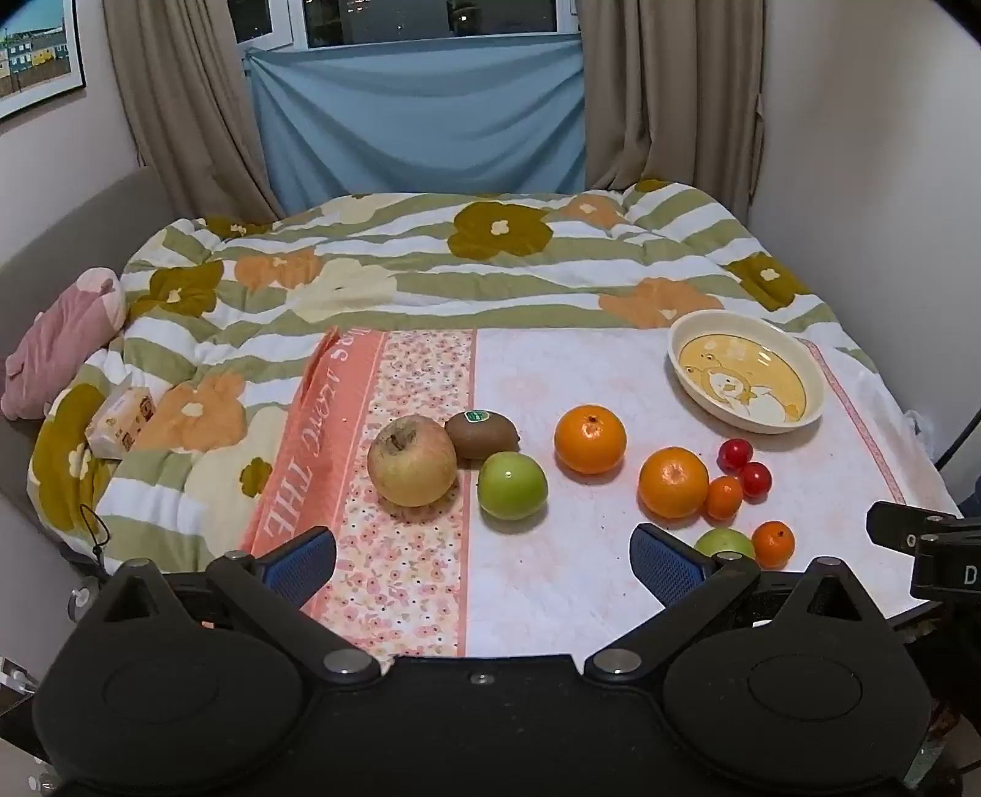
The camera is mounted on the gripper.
Prompt: A gripper sweeps horizontally across the image from the right edge to the left edge. Which does it pass first, the green apple @ x=512, y=486 or the tissue pack?
[A] the green apple
[B] the tissue pack
Response: [A] the green apple

Prompt: In a horizontally flipped copy of this photo, is the yellowish apple @ x=412, y=461 to the right or left of the tissue pack?
[A] right
[B] left
Response: [B] left

